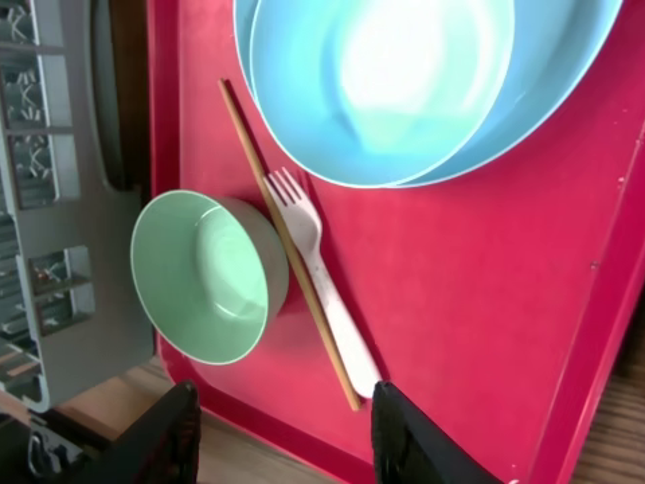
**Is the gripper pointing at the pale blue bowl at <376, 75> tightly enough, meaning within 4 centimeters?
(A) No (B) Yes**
(A)

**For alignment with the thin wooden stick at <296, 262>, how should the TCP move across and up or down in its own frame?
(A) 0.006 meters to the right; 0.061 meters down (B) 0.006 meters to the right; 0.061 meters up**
(A)

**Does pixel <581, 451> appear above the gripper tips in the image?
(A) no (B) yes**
(A)

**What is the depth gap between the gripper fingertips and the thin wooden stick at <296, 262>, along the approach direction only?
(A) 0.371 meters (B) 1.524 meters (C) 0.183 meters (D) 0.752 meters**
(C)

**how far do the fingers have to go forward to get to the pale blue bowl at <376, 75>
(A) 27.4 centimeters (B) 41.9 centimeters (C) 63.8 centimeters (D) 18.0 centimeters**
(D)

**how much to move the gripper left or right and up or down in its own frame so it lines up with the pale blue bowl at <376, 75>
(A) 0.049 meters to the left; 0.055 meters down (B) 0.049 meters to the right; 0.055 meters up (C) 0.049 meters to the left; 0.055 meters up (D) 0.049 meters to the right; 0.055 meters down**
(B)

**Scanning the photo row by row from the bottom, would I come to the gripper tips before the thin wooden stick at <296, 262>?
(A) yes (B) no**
(A)

